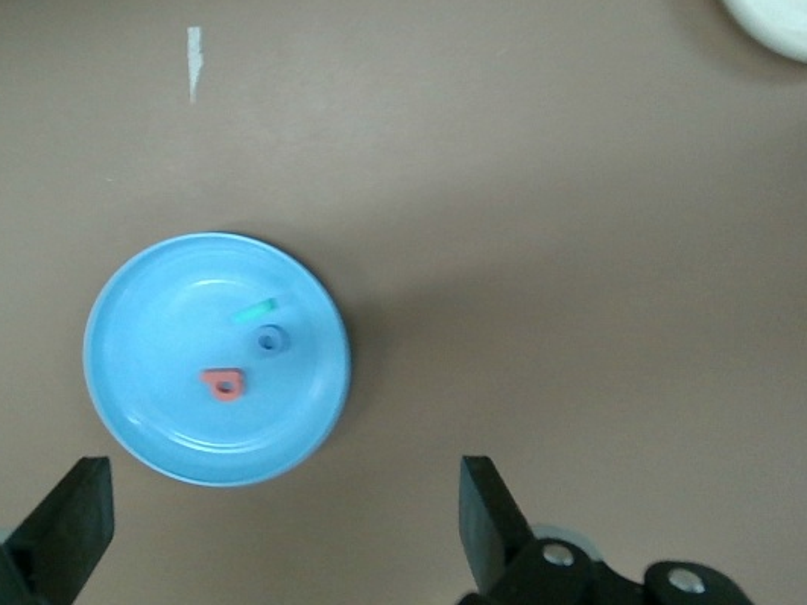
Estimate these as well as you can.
- lateral correction for the blue plate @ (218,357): Left
- distance camera to the blue plate: 46 centimeters
